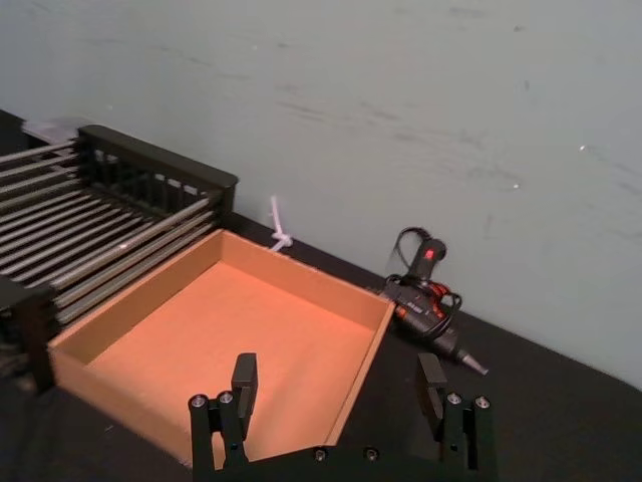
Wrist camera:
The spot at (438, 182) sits 41.8 centimeters from the camera.
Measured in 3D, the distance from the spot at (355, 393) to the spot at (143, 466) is 14.5 centimeters.
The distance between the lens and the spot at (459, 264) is 44.6 centimeters.
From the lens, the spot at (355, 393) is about 28.0 centimeters away.
